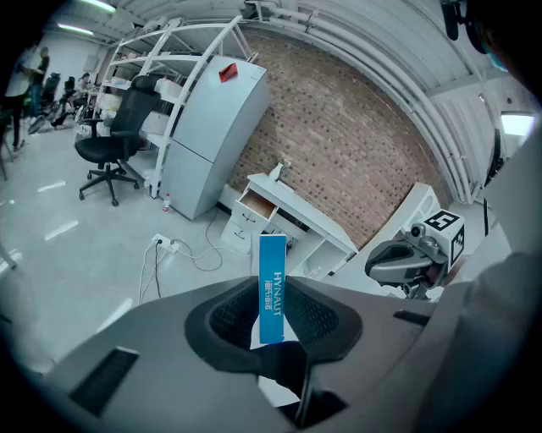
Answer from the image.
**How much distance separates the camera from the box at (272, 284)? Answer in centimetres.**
Approximately 9.9 cm

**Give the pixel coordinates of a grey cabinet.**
(212, 136)

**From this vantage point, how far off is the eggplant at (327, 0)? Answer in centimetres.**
Not visible

